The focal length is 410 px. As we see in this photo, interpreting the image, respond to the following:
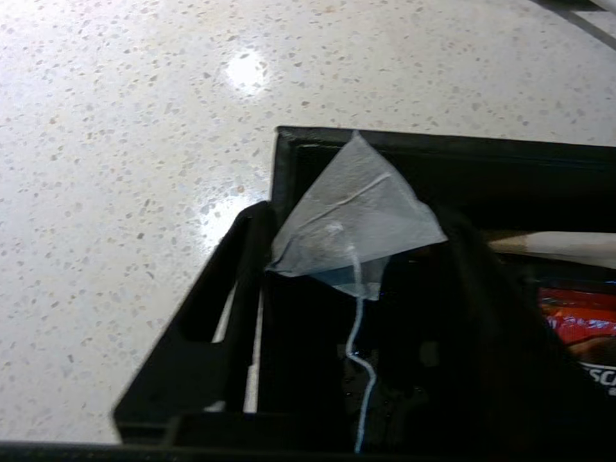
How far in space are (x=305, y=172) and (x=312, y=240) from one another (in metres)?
0.025

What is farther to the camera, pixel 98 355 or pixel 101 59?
pixel 101 59

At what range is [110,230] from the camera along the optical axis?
0.218 m

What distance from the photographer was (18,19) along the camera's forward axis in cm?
25.2

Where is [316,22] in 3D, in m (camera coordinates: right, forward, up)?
(0.005, 0.242, 0.123)

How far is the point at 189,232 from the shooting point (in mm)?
216

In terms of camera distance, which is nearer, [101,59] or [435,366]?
[435,366]

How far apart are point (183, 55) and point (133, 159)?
0.068 m

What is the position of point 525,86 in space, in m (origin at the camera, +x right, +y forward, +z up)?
(0.125, 0.232, 0.083)

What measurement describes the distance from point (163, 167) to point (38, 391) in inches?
4.95

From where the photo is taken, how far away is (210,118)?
0.756ft

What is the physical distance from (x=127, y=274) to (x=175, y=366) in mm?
155

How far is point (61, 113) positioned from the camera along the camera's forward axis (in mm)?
235

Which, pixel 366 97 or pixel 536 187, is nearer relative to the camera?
pixel 536 187

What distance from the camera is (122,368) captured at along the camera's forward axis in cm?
20.2

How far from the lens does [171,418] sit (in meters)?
0.063

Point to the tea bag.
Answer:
[354,224]

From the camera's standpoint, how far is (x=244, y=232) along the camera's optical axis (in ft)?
0.354
